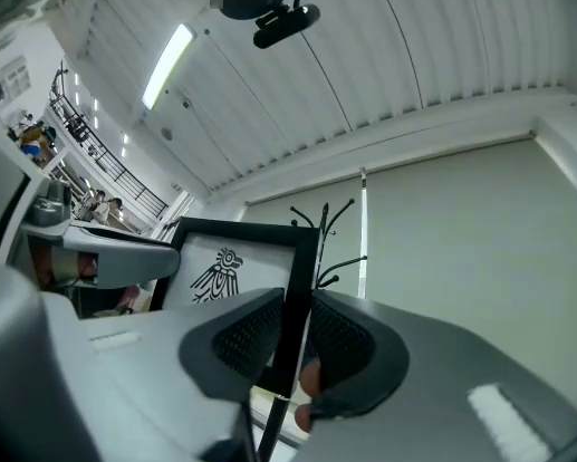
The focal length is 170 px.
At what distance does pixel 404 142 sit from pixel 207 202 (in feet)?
10.73

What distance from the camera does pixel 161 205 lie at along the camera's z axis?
7069mm

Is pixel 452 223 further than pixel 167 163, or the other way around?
pixel 167 163

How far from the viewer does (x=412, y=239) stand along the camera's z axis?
89.2 centimetres

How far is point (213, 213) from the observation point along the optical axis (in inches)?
101.73

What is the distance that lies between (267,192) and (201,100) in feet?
4.57

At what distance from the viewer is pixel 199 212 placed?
3139mm

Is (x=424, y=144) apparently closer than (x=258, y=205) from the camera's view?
Yes

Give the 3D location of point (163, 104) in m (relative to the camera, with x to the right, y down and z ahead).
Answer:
(-1.732, -1.630, 1.598)

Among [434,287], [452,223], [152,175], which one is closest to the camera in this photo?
[434,287]

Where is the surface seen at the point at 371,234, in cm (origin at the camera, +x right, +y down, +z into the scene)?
(56.5, 3.7, 108.6)

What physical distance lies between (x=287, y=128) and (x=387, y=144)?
1.03m

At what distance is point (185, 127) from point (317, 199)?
6.801 feet

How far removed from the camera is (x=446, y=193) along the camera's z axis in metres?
0.85

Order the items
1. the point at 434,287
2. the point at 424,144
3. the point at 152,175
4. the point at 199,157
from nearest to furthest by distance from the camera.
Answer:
the point at 434,287 → the point at 424,144 → the point at 199,157 → the point at 152,175

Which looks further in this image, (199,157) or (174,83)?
(199,157)

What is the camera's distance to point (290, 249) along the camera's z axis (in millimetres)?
128

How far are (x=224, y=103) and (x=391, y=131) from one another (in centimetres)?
172.1

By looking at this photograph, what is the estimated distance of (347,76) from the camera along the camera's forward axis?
0.98m

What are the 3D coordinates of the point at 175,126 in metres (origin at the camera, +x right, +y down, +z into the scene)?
(-1.660, -1.442, 1.902)

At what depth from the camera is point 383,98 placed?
1040mm

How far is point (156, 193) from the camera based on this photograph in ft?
22.33

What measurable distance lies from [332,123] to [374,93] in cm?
48.9
